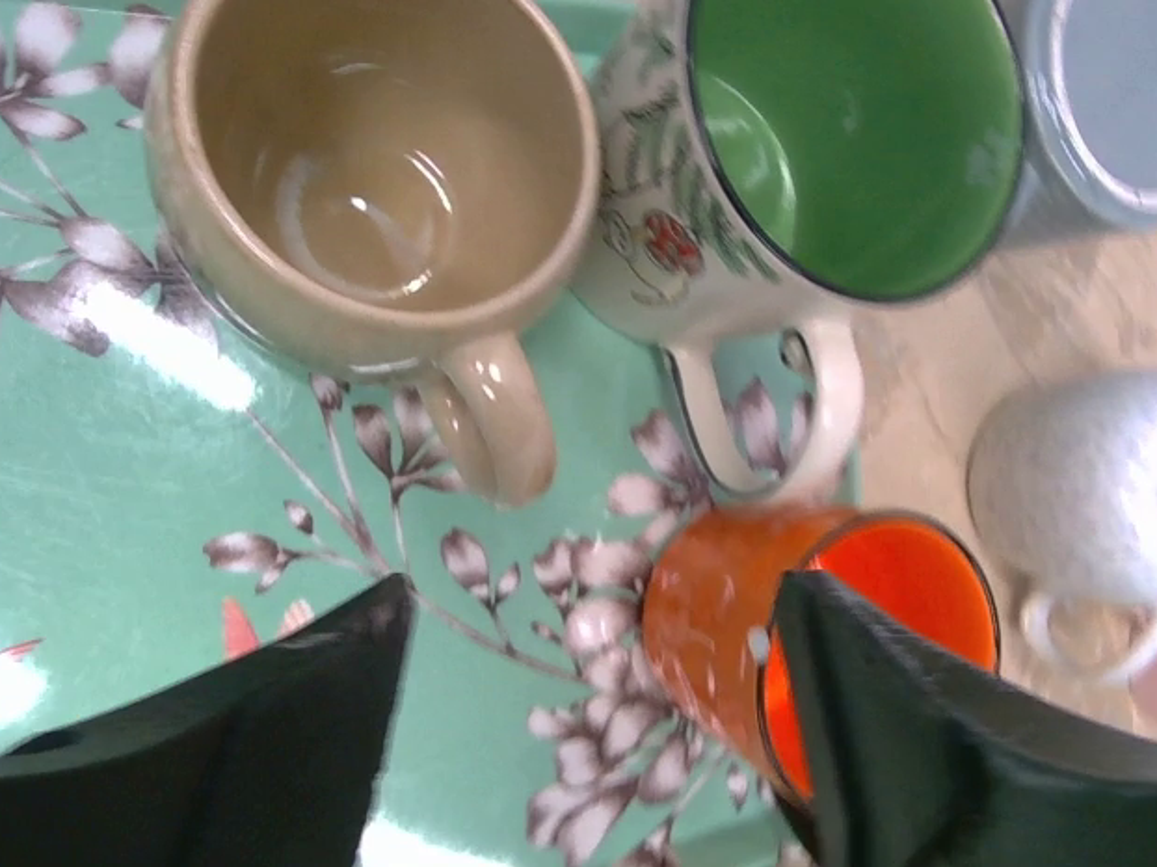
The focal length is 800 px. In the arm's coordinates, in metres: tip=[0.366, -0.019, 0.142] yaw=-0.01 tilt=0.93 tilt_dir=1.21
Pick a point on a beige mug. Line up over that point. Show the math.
Beige mug: pixel (371, 129)
Spot straight below the gripper: (471, 538)
Error right in the image ≈ -0.035 m
Error up in the image ≈ 0.116 m
Image right, in the arm's axes = (cos(yaw), sin(yaw)) = (cos(-0.01), sin(-0.01)) = (1.000, -0.010)
Image up, in the arm's axes = (-sin(yaw), cos(yaw)) = (0.010, 1.000)
Move = error right × image right + error up × image up = -0.035 × (1.000, -0.010) + 0.116 × (0.010, 1.000) = (-0.034, 0.116) m
Target = tip + move = (0.366, -0.019) + (-0.034, 0.116) = (0.332, 0.097) m
Length of the move = √((-0.034)² + 0.116²) = 0.121 m
Already lined up (within 0.02 m)? 0.121 ≥ 0.02, so no
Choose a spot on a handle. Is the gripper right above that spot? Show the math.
Handle: pixel (486, 408)
Spot straight below the gripper: (471, 538)
Error right in the image ≈ -0.013 m
Error up in the image ≈ 0.036 m
Image right, in the arm's axes = (cos(yaw), sin(yaw)) = (cos(-0.01), sin(-0.01)) = (1.000, -0.010)
Image up, in the arm's axes = (-sin(yaw), cos(yaw)) = (0.010, 1.000)
Move = error right × image right + error up × image up = -0.013 × (1.000, -0.010) + 0.036 × (0.010, 1.000) = (-0.013, 0.036) m
Target = tip + move = (0.366, -0.019) + (-0.013, 0.036) = (0.353, 0.017) m
Length of the move = √((-0.013)² + 0.036²) = 0.038 m
Lined up (within 0.02 m)? 0.038 ≥ 0.02, so no
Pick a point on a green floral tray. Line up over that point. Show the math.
Green floral tray: pixel (134, 493)
Spot straight below the gripper: (471, 538)
Error right in the image ≈ -0.094 m
Error up in the image ≈ 0.015 m
Image right, in the arm's axes = (cos(yaw), sin(yaw)) = (cos(-0.01), sin(-0.01)) = (1.000, -0.010)
Image up, in the arm's axes = (-sin(yaw), cos(yaw)) = (0.010, 1.000)
Move = error right × image right + error up × image up = -0.094 × (1.000, -0.010) + 0.015 × (0.010, 1.000) = (-0.094, 0.016) m
Target = tip + move = (0.366, -0.019) + (-0.094, 0.016) = (0.272, -0.003) m
Length of the move = √((-0.094)² + 0.016²) = 0.095 m
Already lined up (within 0.02 m)? 0.095 ≥ 0.02, so no
